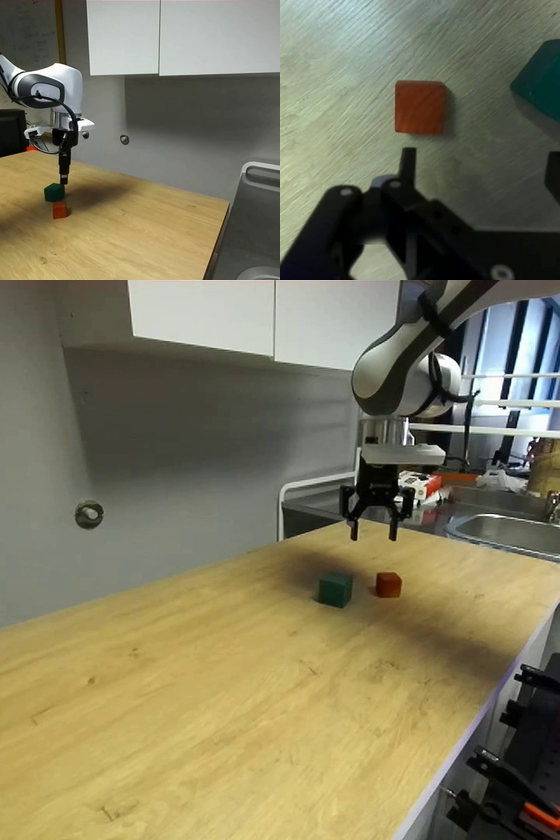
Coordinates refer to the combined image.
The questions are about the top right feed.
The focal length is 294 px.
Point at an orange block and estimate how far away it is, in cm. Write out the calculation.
Location: (420, 108)
Edge pixels: (421, 80), (421, 134)
Span in the image = 134 - 80 = 54 px
Actual span ≈ 4.2 cm
Depth = focal length × actual span / span in the image = 294 × 4.2 / 54 = 22.9 cm
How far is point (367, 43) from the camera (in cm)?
24.9
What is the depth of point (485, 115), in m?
0.27
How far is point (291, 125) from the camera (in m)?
0.26
